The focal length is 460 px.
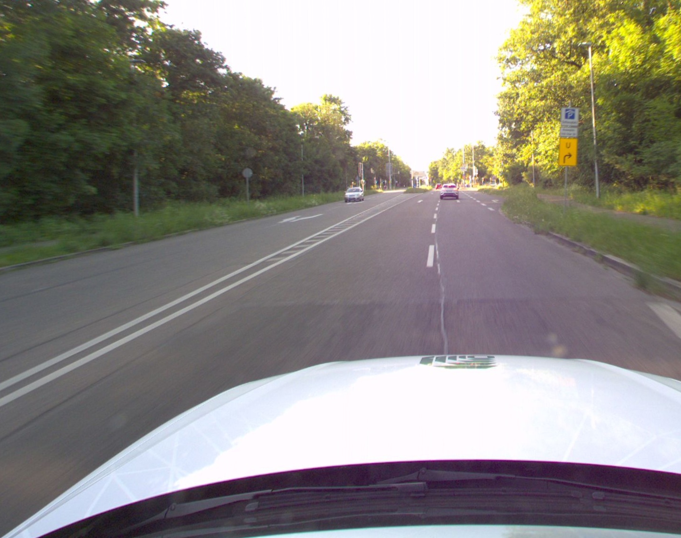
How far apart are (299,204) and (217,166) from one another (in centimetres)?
698

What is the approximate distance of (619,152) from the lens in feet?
65.3

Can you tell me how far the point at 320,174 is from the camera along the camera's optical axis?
231 ft

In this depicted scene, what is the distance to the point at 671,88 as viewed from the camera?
1754 cm

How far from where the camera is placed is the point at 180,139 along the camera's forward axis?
106ft

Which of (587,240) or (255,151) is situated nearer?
(587,240)

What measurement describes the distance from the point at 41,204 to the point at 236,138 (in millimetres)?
31486

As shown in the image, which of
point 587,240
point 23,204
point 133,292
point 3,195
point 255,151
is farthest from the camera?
point 255,151

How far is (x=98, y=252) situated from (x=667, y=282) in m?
14.6

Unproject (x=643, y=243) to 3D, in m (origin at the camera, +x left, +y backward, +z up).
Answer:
(-5.04, -6.78, 0.33)

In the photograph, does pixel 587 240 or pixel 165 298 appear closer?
pixel 165 298

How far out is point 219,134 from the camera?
42847mm

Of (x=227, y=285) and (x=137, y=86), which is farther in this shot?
(x=137, y=86)

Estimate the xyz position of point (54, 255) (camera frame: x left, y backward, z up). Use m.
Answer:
(7.13, -14.26, 0.55)

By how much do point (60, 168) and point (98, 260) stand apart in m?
10.6

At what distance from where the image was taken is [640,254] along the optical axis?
590cm

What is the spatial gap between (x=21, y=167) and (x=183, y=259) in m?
12.5

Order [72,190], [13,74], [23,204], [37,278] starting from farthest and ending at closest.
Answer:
[72,190], [23,204], [13,74], [37,278]

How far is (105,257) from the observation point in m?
13.6

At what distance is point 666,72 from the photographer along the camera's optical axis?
59.7 feet

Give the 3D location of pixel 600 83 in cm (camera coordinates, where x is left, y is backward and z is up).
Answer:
(-1358, -2055, 943)

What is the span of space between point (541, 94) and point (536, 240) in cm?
2208

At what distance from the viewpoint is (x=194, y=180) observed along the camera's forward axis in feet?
123
